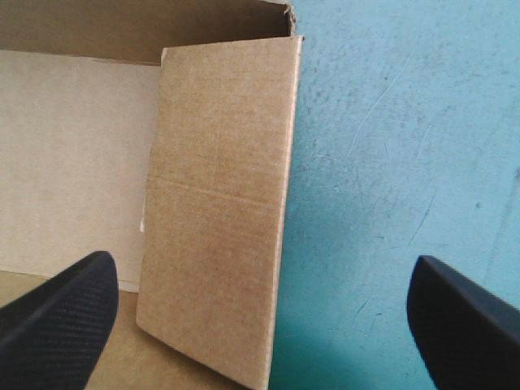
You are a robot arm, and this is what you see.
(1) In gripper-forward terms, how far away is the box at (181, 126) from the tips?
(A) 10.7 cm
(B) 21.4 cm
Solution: A
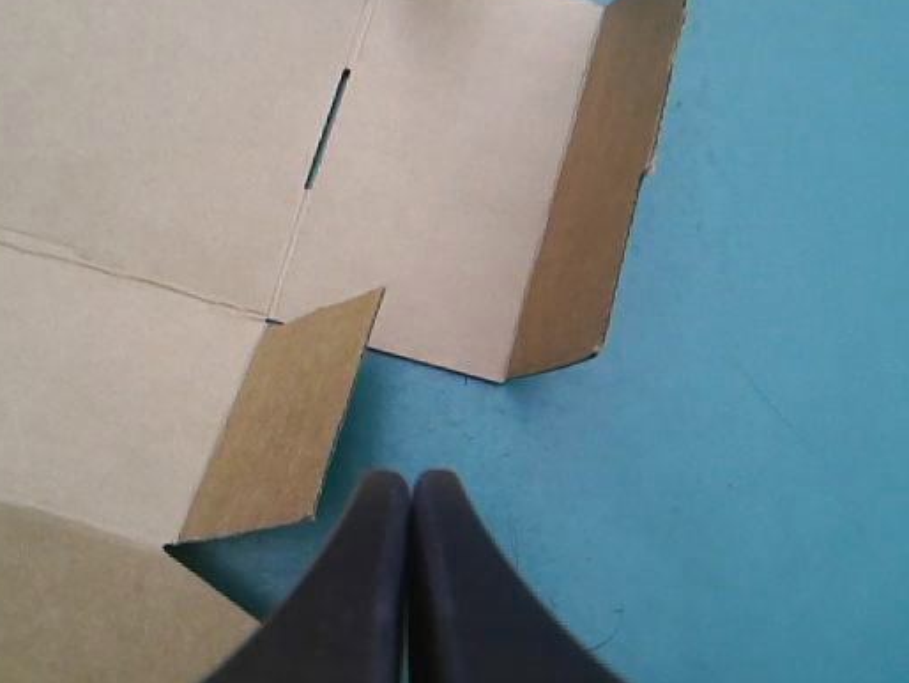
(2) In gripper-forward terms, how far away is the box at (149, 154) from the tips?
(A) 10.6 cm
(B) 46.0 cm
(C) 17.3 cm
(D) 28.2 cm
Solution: D
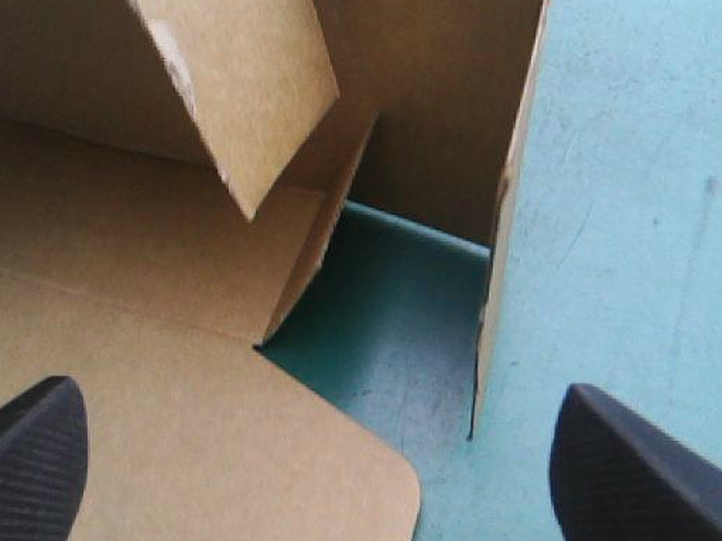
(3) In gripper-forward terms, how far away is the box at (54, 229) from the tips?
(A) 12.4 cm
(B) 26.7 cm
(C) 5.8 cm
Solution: B
